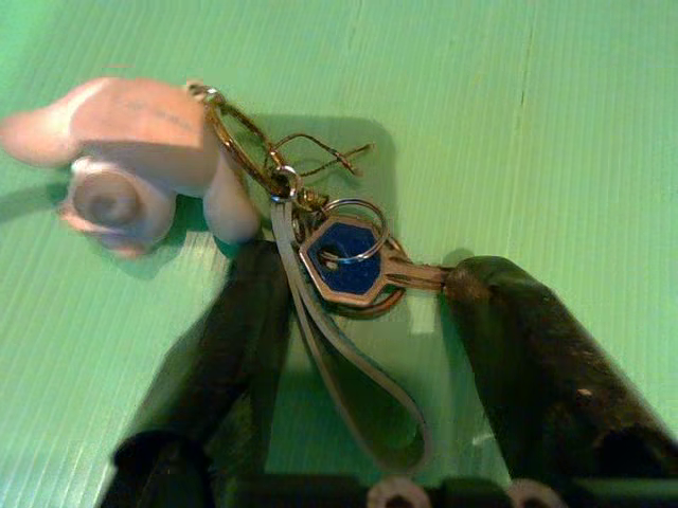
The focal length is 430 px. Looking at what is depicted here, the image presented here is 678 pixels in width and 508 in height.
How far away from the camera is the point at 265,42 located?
0.420 feet

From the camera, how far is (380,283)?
0.098 metres

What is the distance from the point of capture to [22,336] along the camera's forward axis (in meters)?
0.104

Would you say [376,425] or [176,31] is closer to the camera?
[376,425]

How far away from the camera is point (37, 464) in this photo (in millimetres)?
94

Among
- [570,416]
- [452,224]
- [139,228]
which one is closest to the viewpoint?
[570,416]

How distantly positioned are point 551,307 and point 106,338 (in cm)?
9.3

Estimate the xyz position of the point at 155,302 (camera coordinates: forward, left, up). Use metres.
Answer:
(0.099, 0.042, -0.012)

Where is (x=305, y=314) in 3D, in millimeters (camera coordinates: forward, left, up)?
(96, 7, -15)

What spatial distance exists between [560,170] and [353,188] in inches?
2.50

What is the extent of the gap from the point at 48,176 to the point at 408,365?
0.095m

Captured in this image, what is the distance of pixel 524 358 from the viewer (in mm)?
69

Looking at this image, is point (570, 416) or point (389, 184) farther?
point (389, 184)

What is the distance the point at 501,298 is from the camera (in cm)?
7.7

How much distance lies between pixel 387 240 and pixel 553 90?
8.0 centimetres

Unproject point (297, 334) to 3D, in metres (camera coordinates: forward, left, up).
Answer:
(0.099, 0.010, -0.020)

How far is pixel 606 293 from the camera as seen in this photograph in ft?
0.389

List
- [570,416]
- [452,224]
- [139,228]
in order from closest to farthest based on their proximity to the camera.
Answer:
1. [570,416]
2. [139,228]
3. [452,224]

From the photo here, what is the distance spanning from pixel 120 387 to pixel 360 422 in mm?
58

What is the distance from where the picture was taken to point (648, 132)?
0.133 m

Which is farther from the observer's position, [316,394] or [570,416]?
[316,394]

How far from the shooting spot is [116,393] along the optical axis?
0.102 m
